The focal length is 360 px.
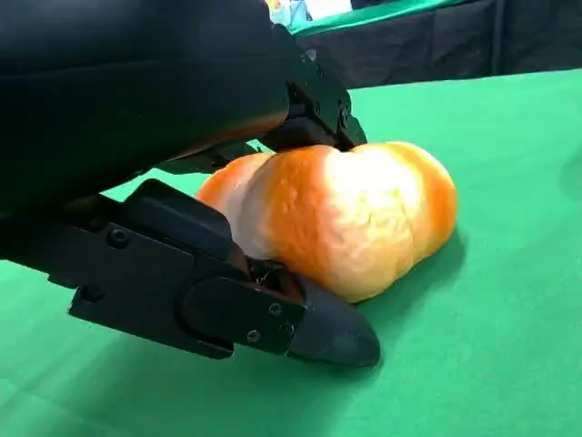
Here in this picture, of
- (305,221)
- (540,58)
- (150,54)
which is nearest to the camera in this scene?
(150,54)

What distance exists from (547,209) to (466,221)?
35 mm

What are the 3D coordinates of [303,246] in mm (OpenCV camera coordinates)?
(2, 9, 117)

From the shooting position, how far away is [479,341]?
0.12 meters

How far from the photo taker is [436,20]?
2.719ft

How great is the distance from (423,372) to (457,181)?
0.13 meters

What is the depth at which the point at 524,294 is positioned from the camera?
126 millimetres

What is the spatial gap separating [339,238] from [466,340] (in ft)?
0.18

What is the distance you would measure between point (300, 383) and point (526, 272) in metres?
0.09

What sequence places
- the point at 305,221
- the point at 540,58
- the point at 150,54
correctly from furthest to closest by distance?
the point at 540,58
the point at 305,221
the point at 150,54

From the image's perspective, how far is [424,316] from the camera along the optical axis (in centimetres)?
12.9

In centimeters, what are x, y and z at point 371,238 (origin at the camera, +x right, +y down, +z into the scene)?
(2.4, 0.6, 11.4)

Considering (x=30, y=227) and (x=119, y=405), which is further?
(x=119, y=405)

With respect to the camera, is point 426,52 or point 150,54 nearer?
point 150,54

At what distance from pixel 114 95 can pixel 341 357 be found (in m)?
0.08

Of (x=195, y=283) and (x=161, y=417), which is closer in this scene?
(x=195, y=283)

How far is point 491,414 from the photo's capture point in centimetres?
9.6

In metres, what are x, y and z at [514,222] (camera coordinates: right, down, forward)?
(0.098, 0.001, 0.160)

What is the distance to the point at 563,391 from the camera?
0.10 m

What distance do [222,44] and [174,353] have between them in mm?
122

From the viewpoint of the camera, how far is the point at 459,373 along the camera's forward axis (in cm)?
10.8

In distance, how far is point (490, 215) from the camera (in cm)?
16.9

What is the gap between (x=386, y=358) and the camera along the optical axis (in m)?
0.12
